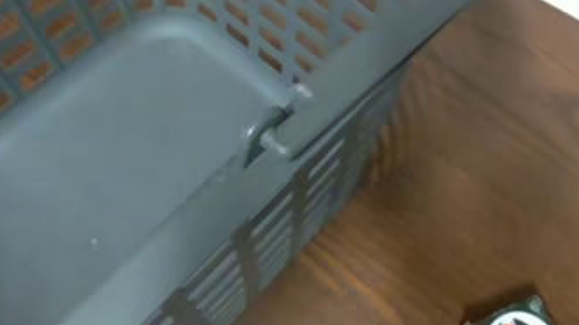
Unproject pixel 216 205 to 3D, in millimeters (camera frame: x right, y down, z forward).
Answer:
(-20, 13, 169)

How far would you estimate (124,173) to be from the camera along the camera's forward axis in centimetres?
46.2

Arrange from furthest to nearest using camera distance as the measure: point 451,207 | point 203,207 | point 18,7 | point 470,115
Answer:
point 470,115, point 451,207, point 18,7, point 203,207

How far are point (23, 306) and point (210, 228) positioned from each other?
311mm

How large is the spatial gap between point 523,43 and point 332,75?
1.321ft

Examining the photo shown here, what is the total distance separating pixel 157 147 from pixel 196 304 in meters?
0.233

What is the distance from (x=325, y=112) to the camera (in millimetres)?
177

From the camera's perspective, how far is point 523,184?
1.495ft

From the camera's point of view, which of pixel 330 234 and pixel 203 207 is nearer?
pixel 203 207

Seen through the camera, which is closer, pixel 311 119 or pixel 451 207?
pixel 311 119

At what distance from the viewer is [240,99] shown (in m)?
0.490

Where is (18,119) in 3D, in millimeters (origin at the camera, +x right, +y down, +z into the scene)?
(-209, -32, 481)

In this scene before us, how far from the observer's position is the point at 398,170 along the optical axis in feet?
1.526

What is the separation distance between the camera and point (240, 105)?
1.601 ft

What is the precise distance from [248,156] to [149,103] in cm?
33.5

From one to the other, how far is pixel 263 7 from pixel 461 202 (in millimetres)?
211

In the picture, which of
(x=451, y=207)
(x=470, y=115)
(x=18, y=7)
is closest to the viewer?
(x=18, y=7)

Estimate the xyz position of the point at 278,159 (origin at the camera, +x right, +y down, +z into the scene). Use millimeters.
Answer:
(-3, 0, 175)

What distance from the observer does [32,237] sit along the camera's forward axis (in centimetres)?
44.1

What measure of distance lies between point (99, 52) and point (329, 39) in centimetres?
21.8

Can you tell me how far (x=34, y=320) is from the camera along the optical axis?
1.357ft

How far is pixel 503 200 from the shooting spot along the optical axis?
45.0 cm

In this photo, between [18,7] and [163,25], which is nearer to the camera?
[18,7]
